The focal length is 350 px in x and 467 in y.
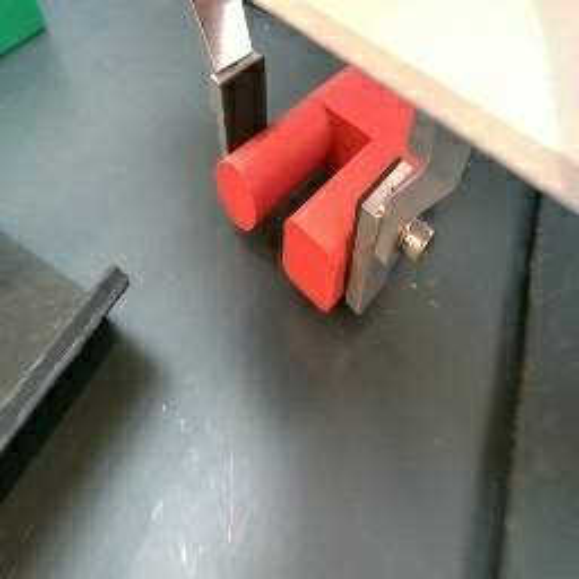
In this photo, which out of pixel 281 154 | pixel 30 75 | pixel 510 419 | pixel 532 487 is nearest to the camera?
pixel 532 487

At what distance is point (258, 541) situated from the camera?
10.5 centimetres

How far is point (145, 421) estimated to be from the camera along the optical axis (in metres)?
0.121

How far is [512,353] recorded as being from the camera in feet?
0.445

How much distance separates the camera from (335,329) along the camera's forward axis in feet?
0.458

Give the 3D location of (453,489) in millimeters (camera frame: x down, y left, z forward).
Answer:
(49, -55, 113)

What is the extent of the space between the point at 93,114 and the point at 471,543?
232 mm

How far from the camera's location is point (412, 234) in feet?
0.360

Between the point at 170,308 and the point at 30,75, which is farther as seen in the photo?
the point at 30,75

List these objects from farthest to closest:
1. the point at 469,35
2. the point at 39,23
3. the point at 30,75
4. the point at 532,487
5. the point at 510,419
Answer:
the point at 39,23 → the point at 30,75 → the point at 510,419 → the point at 532,487 → the point at 469,35

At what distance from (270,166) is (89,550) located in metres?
0.118

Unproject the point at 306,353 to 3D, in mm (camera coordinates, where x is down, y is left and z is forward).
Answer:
(18, -9, 134)

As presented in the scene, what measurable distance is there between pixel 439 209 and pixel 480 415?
78mm

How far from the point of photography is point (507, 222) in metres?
0.167

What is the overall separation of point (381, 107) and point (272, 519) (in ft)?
0.448

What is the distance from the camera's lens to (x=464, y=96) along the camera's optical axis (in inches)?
2.47

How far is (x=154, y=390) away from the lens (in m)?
0.126

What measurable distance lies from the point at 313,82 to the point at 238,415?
164mm

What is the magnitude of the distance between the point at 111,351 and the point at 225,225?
0.063 meters

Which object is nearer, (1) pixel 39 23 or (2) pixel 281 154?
(2) pixel 281 154

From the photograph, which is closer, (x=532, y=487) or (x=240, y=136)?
(x=532, y=487)

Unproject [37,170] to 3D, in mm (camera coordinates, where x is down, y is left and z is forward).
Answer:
(-45, 125, 178)

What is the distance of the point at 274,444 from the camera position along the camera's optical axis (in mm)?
119
